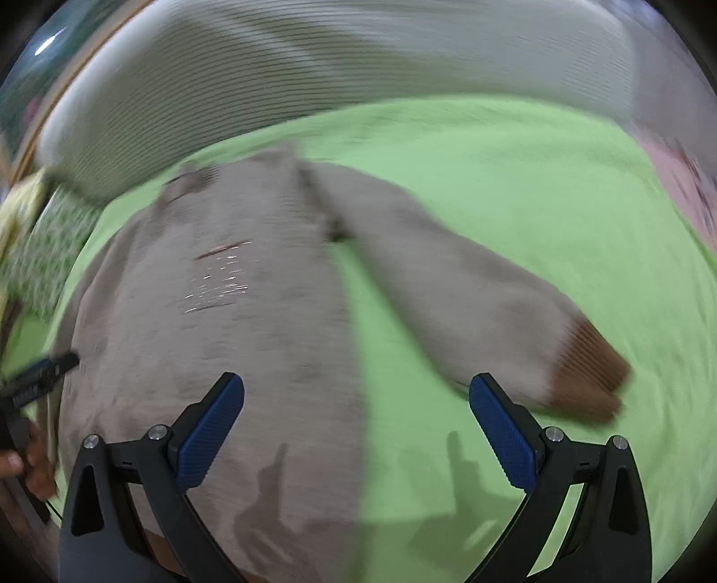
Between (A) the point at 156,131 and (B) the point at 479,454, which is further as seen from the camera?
(A) the point at 156,131

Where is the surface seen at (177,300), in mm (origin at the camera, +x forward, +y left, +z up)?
(250, 190, 0)

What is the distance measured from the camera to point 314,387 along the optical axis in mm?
201

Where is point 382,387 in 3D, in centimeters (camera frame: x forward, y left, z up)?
(19.6, -1.8, -6.3)

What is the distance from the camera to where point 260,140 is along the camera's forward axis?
0.387m

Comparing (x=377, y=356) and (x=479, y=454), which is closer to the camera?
(x=479, y=454)

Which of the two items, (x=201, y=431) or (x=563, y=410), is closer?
(x=201, y=431)

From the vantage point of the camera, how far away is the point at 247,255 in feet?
0.923

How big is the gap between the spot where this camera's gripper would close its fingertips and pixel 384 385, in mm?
74

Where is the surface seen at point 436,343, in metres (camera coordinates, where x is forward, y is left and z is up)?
(0.190, -0.056, -0.031)

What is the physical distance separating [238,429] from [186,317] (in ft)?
0.405

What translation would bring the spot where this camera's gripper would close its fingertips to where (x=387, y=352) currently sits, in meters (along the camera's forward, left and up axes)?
(0.080, -0.022, -0.003)

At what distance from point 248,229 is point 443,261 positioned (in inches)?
8.58

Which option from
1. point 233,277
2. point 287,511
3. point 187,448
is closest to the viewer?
point 187,448

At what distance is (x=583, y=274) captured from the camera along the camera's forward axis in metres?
0.201

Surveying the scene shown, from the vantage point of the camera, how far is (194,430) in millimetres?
70

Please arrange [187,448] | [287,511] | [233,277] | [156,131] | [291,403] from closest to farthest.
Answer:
[187,448], [287,511], [291,403], [233,277], [156,131]

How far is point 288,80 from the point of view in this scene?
1.169 feet

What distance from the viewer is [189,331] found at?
0.749 feet

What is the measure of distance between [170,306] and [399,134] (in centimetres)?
37.2

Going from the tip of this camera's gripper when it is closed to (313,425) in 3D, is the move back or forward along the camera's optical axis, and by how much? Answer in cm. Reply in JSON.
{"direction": "forward", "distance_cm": 5.6}

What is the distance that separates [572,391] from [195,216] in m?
0.449

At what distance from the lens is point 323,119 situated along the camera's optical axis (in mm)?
393

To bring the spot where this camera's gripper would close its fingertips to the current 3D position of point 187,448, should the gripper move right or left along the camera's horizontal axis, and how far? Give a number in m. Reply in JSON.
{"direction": "left", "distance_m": 0.051}

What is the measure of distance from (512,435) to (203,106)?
1.851 ft

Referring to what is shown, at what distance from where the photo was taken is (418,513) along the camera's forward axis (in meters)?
0.141

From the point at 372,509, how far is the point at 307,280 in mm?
195
